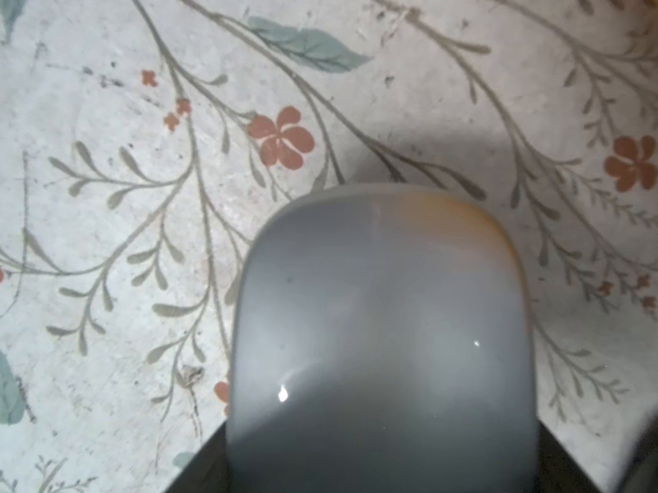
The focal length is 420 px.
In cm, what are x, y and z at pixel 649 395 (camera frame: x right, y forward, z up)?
(9.8, 11.9, -4.3)

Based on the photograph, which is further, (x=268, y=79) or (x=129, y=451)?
(x=129, y=451)

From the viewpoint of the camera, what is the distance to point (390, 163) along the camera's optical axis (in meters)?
0.11

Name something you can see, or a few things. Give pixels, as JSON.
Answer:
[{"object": "pale mouse", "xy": [381, 352]}]

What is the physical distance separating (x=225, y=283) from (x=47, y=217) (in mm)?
50

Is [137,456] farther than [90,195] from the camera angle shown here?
Yes

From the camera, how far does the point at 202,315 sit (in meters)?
0.13

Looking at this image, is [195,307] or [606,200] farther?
[195,307]

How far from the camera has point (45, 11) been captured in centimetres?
10.7

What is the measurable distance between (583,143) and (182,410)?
13.8 cm

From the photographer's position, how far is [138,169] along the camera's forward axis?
0.12 metres

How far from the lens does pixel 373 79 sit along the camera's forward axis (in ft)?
0.33

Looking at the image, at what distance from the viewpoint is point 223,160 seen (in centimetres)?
11.3

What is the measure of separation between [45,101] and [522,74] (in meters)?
0.12

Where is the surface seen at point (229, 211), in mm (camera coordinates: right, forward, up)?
(-26, 118, 10)

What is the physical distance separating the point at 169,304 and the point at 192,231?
23 millimetres

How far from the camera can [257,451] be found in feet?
0.25

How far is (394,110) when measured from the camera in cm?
10.2
